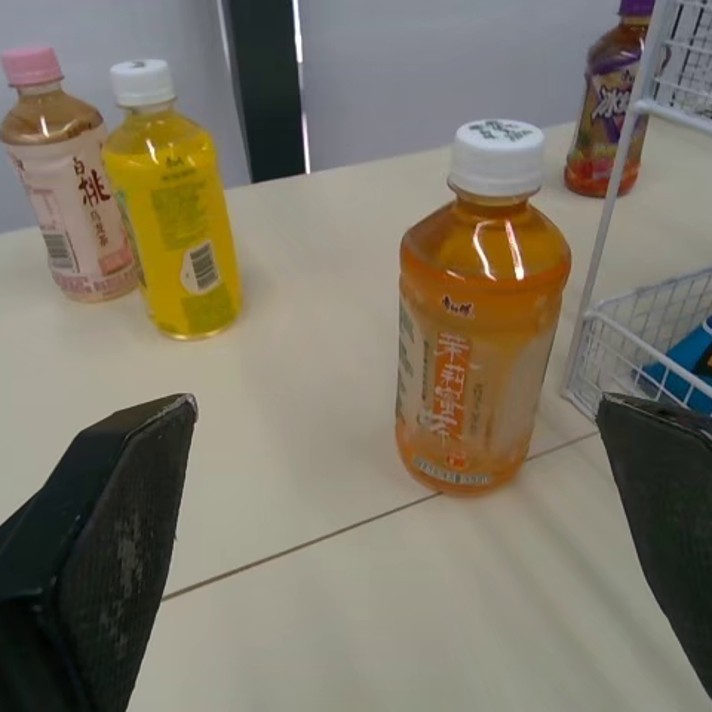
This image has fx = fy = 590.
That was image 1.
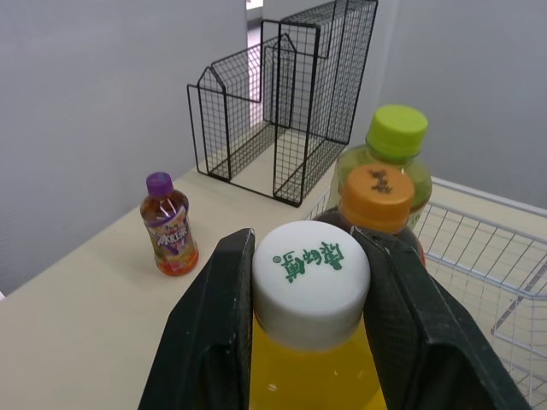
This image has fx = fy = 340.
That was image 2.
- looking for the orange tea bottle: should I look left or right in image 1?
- Right
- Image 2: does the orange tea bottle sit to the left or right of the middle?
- Left
